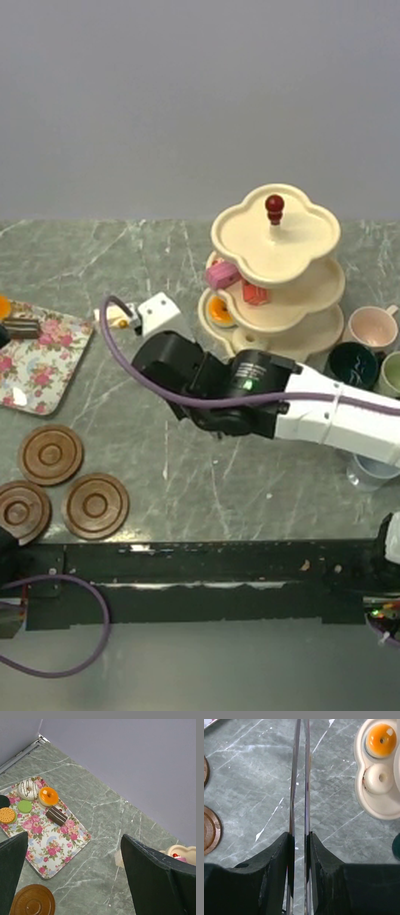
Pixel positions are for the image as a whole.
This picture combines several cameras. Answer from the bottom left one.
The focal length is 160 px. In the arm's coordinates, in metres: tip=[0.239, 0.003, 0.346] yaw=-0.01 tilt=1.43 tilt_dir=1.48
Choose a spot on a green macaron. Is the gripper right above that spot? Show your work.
Green macaron: pixel (25, 806)
Spot straight below the gripper: (19, 882)
Error right in the image ≈ -0.026 m (as if seen from straight overhead; perspective puts the point's pixel right of the landing spot)
Error up in the image ≈ 0.220 m
Image right, in the arm's axes = (cos(yaw), sin(yaw)) = (cos(-0.01), sin(-0.01)) = (1.000, -0.010)
Image up, in the arm's axes = (-sin(yaw), cos(yaw)) = (0.010, 1.000)
Move = error right * image right + error up * image up = -0.026 * (1.000, -0.010) + 0.220 * (0.010, 1.000) = (-0.024, 0.220) m
Goal = tip + move = (0.239, 0.003) + (-0.024, 0.220) = (0.215, 0.223) m
Length of the move = sqrt((-0.024)^2 + 0.220^2) = 0.221 m
Lined up (within 0.02 m)? 0.221 >= 0.02, so no
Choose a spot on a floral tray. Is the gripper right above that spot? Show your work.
Floral tray: pixel (46, 837)
Spot straight below the gripper: (19, 882)
Error right in the image ≈ 0.055 m
Error up in the image ≈ 0.135 m
Image right, in the arm's axes = (cos(yaw), sin(yaw)) = (cos(-0.01), sin(-0.01)) = (1.000, -0.010)
Image up, in the arm's axes = (-sin(yaw), cos(yaw)) = (0.010, 1.000)
Move = error right * image right + error up * image up = 0.055 * (1.000, -0.010) + 0.135 * (0.010, 1.000) = (0.056, 0.134) m
Goal = tip + move = (0.239, 0.003) + (0.056, 0.134) = (0.295, 0.137) m
Length of the move = sqrt(0.056^2 + 0.134^2) = 0.145 m
Lined up (within 0.02 m)? 0.145 >= 0.02, so no
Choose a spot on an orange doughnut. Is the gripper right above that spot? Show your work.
Orange doughnut: pixel (48, 796)
Spot straight below the gripper: (19, 882)
Error right in the image ≈ 0.039 m
Error up in the image ≈ 0.268 m
Image right, in the arm's axes = (cos(yaw), sin(yaw)) = (cos(-0.01), sin(-0.01)) = (1.000, -0.010)
Image up, in the arm's axes = (-sin(yaw), cos(yaw)) = (0.010, 1.000)
Move = error right * image right + error up * image up = 0.039 * (1.000, -0.010) + 0.268 * (0.010, 1.000) = (0.042, 0.268) m
Goal = tip + move = (0.239, 0.003) + (0.042, 0.268) = (0.281, 0.271) m
Length of the move = sqrt(0.042^2 + 0.268^2) = 0.271 m
Lined up (within 0.02 m)? 0.271 >= 0.02, so no
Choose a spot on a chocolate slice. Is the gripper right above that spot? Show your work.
Chocolate slice: pixel (57, 816)
Spot straight below the gripper: (19, 882)
Error right in the image ≈ 0.075 m
Error up in the image ≈ 0.202 m
Image right, in the arm's axes = (cos(yaw), sin(yaw)) = (cos(-0.01), sin(-0.01)) = (1.000, -0.010)
Image up, in the arm's axes = (-sin(yaw), cos(yaw)) = (0.010, 1.000)
Move = error right * image right + error up * image up = 0.075 * (1.000, -0.010) + 0.202 * (0.010, 1.000) = (0.077, 0.201) m
Goal = tip + move = (0.239, 0.003) + (0.077, 0.201) = (0.316, 0.204) m
Length of the move = sqrt(0.077^2 + 0.201^2) = 0.215 m
Lined up (within 0.02 m)? 0.215 >= 0.02, so no
